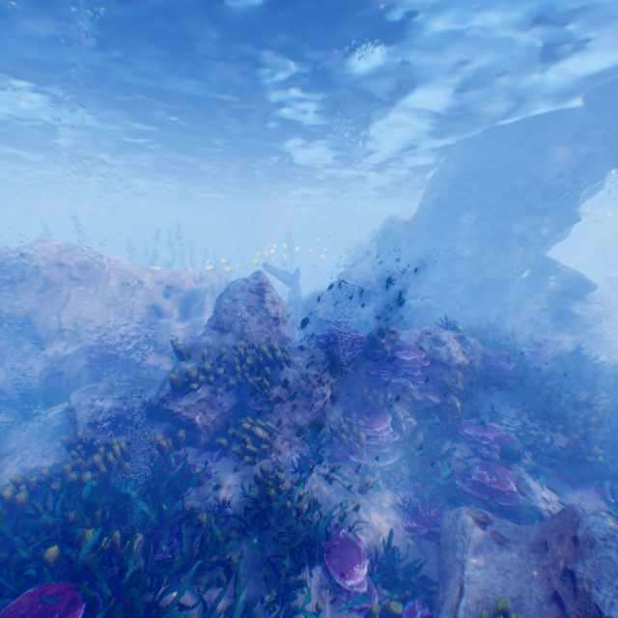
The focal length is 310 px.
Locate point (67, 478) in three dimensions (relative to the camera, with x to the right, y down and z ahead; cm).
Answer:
(-458, 321, 585)

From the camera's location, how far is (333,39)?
10.7 metres

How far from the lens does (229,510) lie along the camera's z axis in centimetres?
631

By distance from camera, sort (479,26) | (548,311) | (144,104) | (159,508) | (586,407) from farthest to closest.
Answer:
(548,311) → (144,104) → (479,26) → (586,407) → (159,508)

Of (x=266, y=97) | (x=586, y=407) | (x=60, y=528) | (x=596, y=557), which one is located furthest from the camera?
(x=266, y=97)

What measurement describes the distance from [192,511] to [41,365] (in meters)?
9.88

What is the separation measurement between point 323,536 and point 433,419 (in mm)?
3818

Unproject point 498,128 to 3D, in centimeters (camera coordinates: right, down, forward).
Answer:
(1077, -1023, 1755)

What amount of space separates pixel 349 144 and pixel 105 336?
18755mm

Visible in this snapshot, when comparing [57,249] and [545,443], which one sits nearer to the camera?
[545,443]

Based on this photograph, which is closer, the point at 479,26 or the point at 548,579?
the point at 548,579

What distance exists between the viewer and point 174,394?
7.25 metres

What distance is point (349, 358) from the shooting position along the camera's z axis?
846 cm

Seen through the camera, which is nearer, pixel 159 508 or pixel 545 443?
pixel 159 508

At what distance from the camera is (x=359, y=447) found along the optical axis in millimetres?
7152

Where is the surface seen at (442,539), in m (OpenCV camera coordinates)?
(2.47, 4.24, 5.70)

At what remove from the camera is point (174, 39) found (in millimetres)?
10891

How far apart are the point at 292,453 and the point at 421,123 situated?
18.5 meters

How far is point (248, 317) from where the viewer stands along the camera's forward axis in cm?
910

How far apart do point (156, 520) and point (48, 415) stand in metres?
5.56

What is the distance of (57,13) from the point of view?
9789mm

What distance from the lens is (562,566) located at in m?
4.01

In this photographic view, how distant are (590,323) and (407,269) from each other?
11.2 metres
